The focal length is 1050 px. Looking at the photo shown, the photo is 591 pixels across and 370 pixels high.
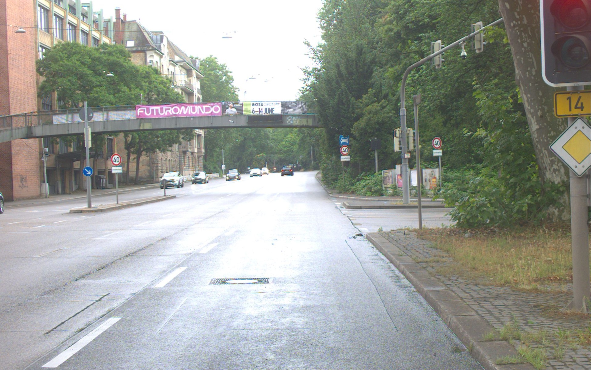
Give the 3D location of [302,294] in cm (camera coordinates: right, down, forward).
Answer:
(11, 139, 1299)

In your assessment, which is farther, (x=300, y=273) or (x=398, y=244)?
(x=398, y=244)

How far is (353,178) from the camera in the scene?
62855mm

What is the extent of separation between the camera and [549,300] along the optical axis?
437 inches

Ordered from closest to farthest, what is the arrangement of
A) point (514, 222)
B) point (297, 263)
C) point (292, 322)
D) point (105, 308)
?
point (292, 322)
point (105, 308)
point (297, 263)
point (514, 222)

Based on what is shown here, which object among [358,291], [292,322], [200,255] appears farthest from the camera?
[200,255]

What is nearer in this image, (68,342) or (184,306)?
(68,342)

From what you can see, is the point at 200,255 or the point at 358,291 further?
the point at 200,255

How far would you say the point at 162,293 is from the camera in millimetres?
13473

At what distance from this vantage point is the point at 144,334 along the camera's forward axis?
983 cm

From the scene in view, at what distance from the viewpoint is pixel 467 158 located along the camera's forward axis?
58.0 m

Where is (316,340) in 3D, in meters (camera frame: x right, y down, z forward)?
(0.21, 1.44, 9.60)

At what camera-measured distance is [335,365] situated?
26.9 ft

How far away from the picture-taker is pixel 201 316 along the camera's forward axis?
1110 cm

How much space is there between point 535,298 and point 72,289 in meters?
6.23

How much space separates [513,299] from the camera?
11134 millimetres

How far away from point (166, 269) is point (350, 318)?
644cm

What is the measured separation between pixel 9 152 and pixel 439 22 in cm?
3315

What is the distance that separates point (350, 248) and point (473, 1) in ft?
120

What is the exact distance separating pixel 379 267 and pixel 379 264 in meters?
0.77

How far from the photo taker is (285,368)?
832cm

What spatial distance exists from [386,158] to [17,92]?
3168 cm

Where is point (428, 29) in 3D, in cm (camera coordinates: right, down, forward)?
(854, -955, 6697)
